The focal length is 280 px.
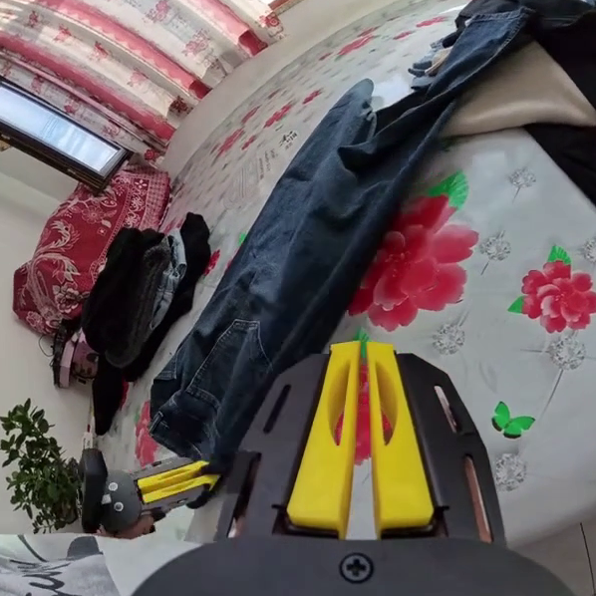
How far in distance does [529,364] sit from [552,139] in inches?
18.77

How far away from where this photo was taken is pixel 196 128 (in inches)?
93.96

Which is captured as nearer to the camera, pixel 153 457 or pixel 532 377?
pixel 532 377

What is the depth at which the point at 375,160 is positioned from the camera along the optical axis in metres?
0.633

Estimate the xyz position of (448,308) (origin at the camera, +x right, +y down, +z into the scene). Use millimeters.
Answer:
(236, 10, 402)

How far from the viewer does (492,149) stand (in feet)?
1.565

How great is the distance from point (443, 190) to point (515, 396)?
1.384 feet

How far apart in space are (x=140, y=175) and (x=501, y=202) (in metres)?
2.923

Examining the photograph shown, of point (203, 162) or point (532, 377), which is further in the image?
point (203, 162)

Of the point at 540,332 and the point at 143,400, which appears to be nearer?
the point at 540,332

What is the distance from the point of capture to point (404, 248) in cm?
51.2

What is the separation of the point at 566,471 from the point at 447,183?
553mm

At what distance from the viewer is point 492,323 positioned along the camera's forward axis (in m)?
0.345

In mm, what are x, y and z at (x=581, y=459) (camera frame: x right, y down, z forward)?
(338, 178, 182)

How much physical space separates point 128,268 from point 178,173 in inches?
83.08

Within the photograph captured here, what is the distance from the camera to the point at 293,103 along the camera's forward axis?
1.514 meters

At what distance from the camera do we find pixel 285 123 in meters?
1.395

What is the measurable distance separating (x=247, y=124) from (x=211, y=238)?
1249 millimetres

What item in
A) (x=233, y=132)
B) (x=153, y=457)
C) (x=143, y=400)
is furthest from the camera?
(x=233, y=132)

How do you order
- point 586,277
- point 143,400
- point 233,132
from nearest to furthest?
point 586,277 → point 143,400 → point 233,132

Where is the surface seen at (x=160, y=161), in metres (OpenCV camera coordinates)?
(-1.332, -1.336, 2.461)

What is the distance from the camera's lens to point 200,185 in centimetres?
191.1

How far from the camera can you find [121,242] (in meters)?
1.016
